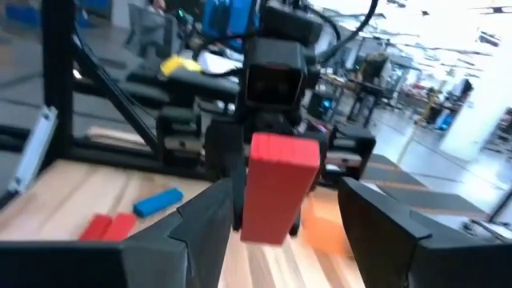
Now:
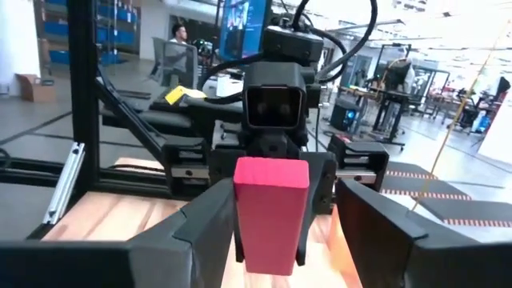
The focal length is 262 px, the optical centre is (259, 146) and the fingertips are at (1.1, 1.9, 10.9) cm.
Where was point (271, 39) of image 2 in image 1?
[273, 16]
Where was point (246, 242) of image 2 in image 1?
[247, 212]
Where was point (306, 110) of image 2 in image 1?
[302, 92]
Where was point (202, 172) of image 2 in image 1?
[196, 144]
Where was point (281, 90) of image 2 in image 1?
[281, 70]
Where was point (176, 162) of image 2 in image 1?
[169, 133]
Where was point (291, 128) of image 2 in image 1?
[287, 108]
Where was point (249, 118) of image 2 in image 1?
[247, 94]
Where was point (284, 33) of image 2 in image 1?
[285, 10]
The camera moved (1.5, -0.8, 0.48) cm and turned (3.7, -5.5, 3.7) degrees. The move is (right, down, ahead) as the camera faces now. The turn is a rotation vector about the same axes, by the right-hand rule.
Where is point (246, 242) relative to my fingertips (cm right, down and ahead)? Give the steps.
Match in image 1: (247, 212)
Lens distortion: small
Corrected for the turn = (247, 212) rotated by (-3.7, 5.5, -3.7) degrees = (277, 230)
Parallax in x = 277 − 246 = 31 px
Pixels from centre = 277 − 259 = 18 px
Depth = (focal length × move right − pixels from centre × move ahead) ÷ parallax = (262 × 1.5 − 18 × 0.48) ÷ 31 = (393 − 8.64) ÷ 31 = 384.36 ÷ 31 = 12.4 cm
Right of the camera = (x − centre x) × depth ÷ focal length = (246 − 259) × 12.4 ÷ 262 = -0.6 cm
Down from the camera = (y − centre y) × depth ÷ focal length = (242 − 146) × 12.4 ÷ 262 = 4.5 cm
Offset = (right, down, depth) − fingertips = (-0.6, 4.5, 12.4) − (1.1, 1.9, 10.9) = (-1.7, 2.6, 1.5) cm
Would the fingertips close on that exact spot? no
